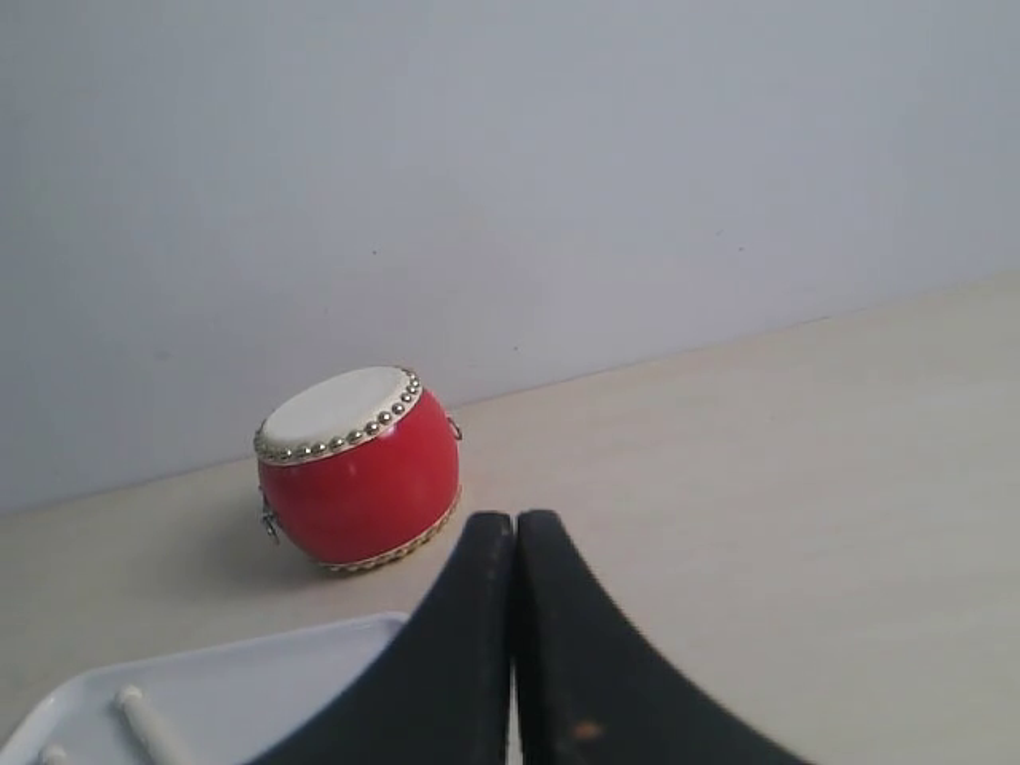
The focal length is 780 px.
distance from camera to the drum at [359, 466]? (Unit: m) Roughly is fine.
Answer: 0.49
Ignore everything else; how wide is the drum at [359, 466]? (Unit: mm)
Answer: 128
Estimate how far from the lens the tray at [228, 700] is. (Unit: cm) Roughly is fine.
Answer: 45
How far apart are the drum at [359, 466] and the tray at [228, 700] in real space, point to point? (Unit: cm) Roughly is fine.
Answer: 15
